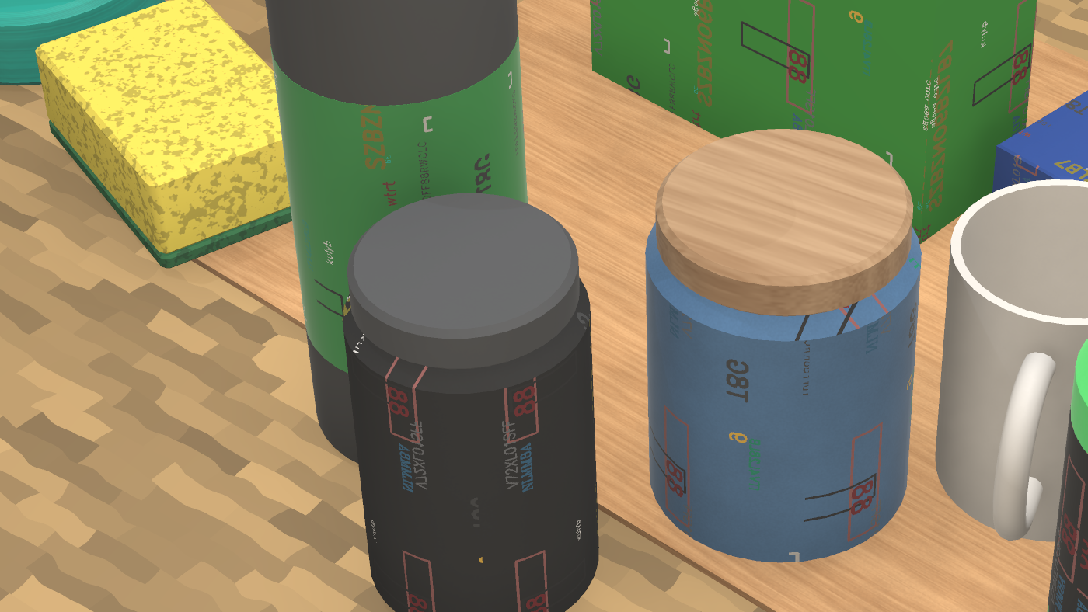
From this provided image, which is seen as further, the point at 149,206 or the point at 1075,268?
the point at 149,206

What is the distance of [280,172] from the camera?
38.72 inches

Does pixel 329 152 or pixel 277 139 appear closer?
pixel 329 152

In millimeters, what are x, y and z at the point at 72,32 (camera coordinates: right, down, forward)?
(-187, -109, 1066)

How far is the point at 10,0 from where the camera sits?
106.6 centimetres

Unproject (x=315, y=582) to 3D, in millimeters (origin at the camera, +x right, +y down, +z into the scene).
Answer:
(-73, 88, 858)

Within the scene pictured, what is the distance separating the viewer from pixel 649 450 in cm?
87.1

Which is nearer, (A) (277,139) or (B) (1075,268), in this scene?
(B) (1075,268)

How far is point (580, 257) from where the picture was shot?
977mm

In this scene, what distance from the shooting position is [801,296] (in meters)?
0.780

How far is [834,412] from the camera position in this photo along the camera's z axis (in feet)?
2.648

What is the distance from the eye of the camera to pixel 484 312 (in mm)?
761

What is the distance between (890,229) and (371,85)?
0.520 ft

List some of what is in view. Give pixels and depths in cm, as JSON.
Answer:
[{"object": "sponge", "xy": [172, 126], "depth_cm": 98.1}, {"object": "jar", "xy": [473, 407], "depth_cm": 76.8}]

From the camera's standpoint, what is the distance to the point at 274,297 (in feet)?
3.170

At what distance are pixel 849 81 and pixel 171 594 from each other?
30.3 cm

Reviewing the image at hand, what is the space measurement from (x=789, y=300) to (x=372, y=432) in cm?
12.8

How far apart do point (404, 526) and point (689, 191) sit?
0.133m
